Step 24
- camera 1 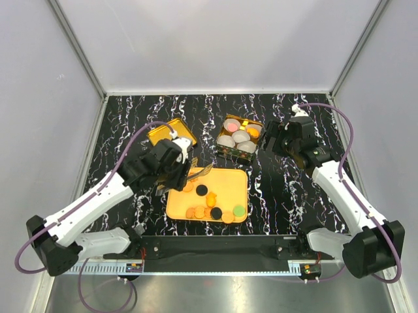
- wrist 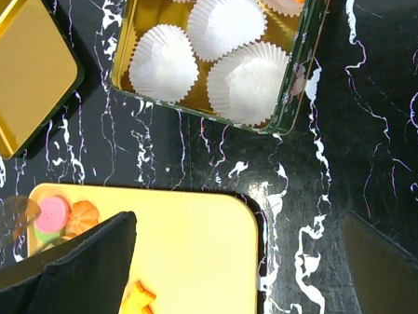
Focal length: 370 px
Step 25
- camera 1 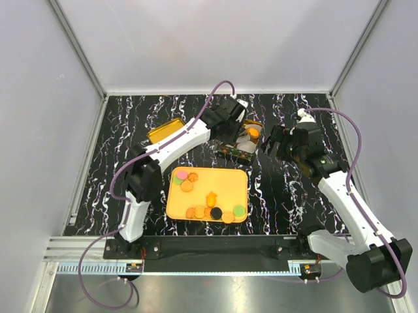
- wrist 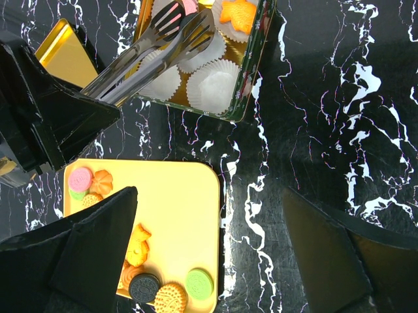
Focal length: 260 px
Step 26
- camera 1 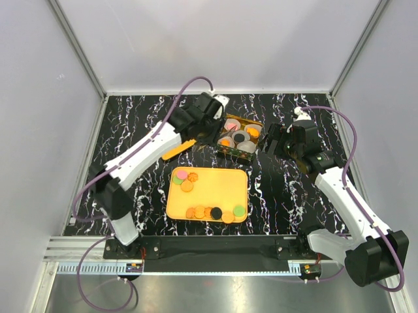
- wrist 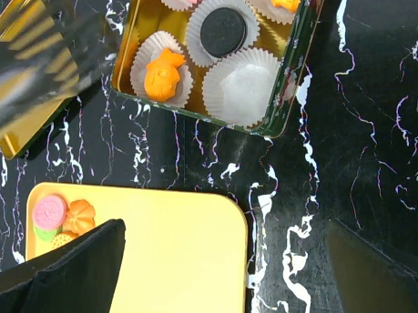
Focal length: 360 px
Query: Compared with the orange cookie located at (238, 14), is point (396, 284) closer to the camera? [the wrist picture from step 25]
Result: yes
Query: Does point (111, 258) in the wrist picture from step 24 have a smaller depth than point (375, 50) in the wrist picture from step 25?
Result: yes
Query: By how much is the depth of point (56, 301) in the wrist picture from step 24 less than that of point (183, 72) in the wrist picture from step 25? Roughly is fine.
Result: 253 mm
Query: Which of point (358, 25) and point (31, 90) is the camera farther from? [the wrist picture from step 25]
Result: point (358, 25)
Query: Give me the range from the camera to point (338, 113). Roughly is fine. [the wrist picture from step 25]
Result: about 297 mm
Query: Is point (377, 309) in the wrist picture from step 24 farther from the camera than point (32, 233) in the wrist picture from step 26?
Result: no
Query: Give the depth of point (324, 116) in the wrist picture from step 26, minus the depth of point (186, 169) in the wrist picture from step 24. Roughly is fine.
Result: -60 mm
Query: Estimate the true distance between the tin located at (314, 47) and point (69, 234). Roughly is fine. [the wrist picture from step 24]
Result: about 346 mm
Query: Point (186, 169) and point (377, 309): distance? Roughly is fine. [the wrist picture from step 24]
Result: about 282 mm
